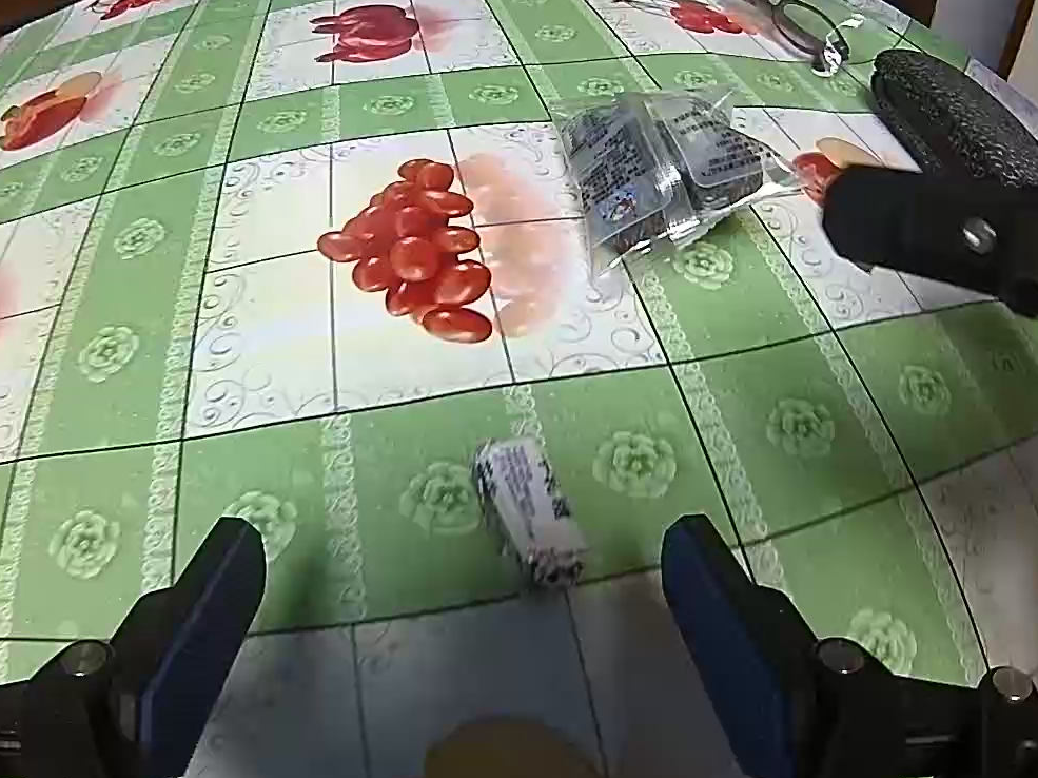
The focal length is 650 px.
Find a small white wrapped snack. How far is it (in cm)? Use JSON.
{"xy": [528, 511], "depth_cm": 13.1}
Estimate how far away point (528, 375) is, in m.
0.18
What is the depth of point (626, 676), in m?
0.13
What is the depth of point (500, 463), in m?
0.14
